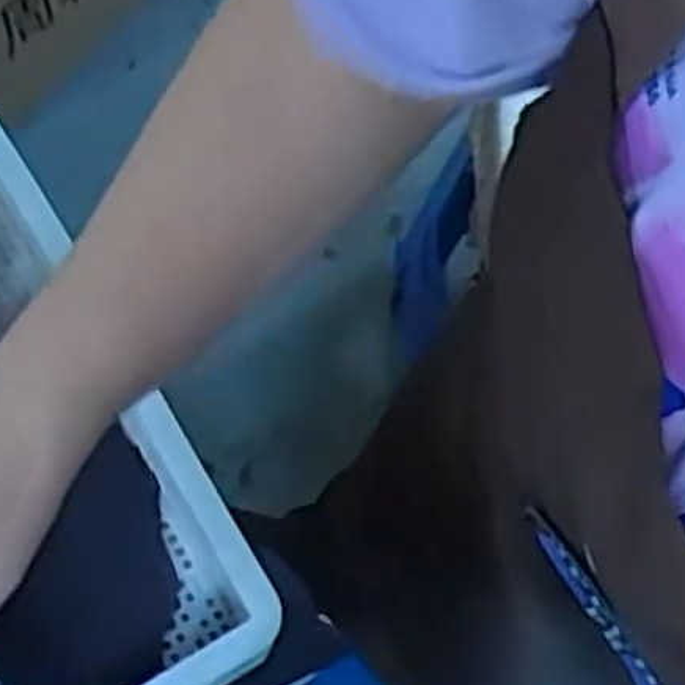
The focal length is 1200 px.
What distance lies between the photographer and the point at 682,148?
0.247 metres

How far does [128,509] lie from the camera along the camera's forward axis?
0.546 meters

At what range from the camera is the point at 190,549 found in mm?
544

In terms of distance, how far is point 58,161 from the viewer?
142.6cm

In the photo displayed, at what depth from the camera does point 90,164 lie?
1443 millimetres

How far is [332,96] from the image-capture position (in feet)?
1.224

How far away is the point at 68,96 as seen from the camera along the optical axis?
143.6 centimetres

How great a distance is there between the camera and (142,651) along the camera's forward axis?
52.7 centimetres

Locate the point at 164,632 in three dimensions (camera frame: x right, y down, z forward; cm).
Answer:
(-8.0, 13.1, 52.9)

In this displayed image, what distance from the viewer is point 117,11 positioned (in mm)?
1448
